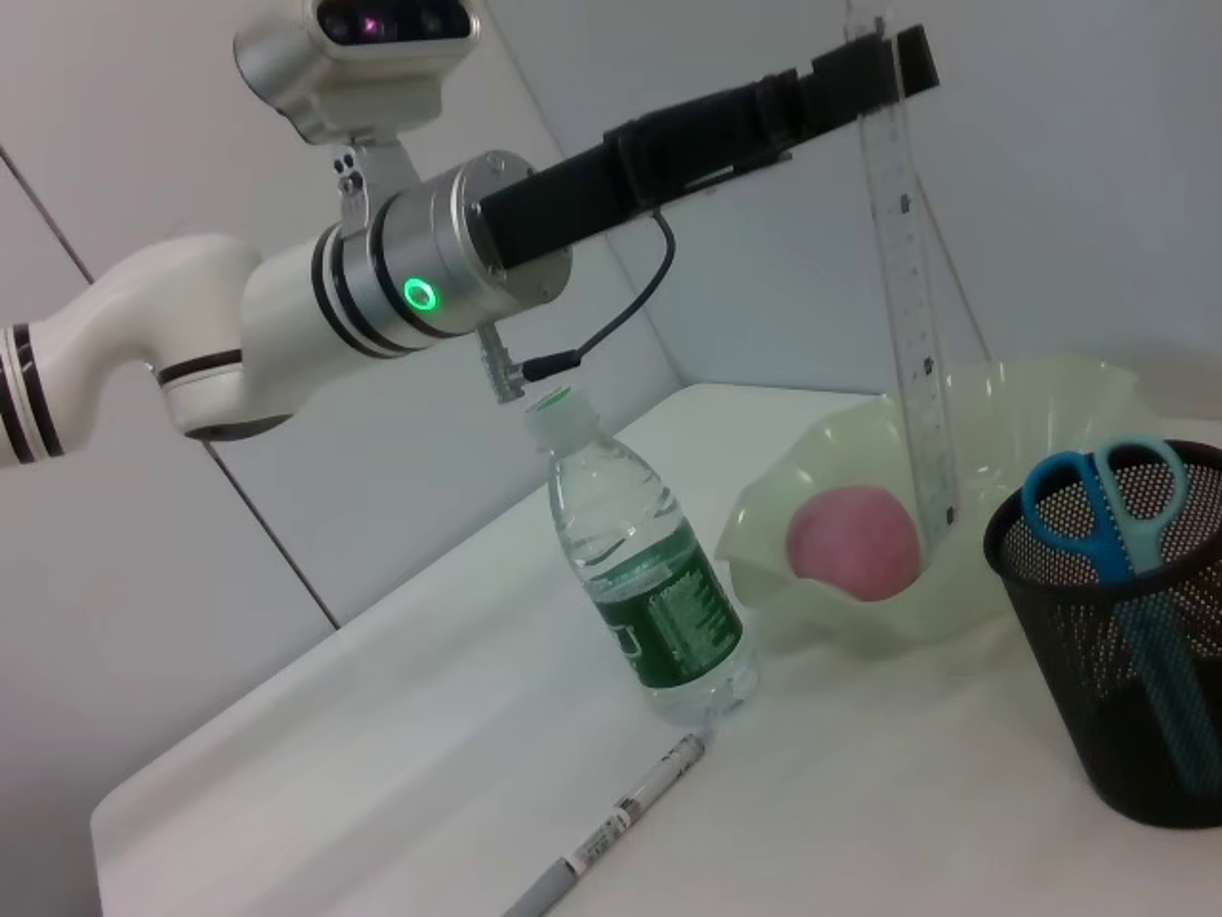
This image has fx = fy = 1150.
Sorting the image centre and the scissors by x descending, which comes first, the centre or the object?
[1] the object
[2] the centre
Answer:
1
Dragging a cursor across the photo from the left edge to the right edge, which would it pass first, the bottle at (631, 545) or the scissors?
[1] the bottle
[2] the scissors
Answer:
1
